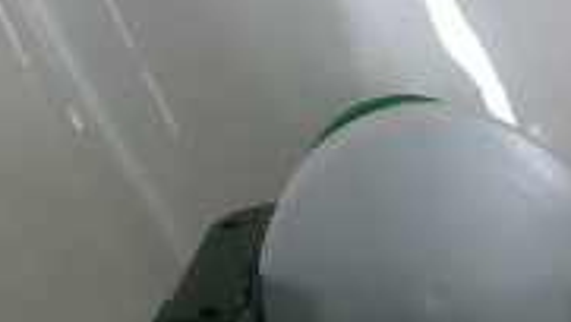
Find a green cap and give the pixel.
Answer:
(370, 108)

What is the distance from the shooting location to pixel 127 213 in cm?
16.7

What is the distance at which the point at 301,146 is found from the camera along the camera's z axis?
0.163 m

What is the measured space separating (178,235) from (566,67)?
100 millimetres

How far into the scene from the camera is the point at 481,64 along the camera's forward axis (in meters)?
0.158

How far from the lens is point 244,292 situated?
80 millimetres

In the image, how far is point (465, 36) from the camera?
0.157 meters

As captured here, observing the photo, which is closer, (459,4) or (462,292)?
(462,292)

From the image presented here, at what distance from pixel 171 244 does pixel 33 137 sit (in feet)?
0.129

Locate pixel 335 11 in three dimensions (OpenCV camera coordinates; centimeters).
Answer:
(1.2, -3.3, 15.6)

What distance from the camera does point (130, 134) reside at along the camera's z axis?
0.162m

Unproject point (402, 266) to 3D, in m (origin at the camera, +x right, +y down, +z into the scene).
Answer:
(0.014, 0.013, 0.080)

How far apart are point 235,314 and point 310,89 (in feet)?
0.303

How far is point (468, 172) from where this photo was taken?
7.8cm

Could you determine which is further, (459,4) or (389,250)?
(459,4)

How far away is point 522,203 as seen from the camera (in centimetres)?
7.7

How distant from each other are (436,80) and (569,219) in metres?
0.086
